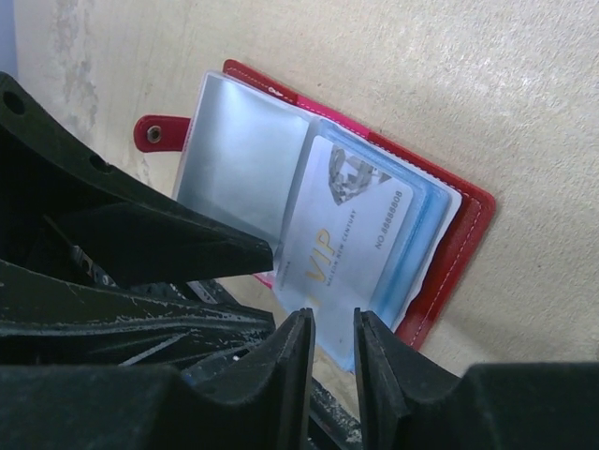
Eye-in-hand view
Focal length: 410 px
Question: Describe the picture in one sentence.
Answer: A black gripper is above an open red card holder that lies on a pale speckled surface, with a white VIP card in its clear sleeves.

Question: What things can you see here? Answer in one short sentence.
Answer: A red card wallet with clear plastic sleeves, a white card inside it, a pale speckled surface and black gripper parts.

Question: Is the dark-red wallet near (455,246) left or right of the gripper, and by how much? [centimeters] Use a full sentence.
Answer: The left/right gap between the gripper fingers and the dark-red wallet near (455,246) measures 4.5 centimetres right.

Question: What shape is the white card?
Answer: Rectangular with rounded corners.

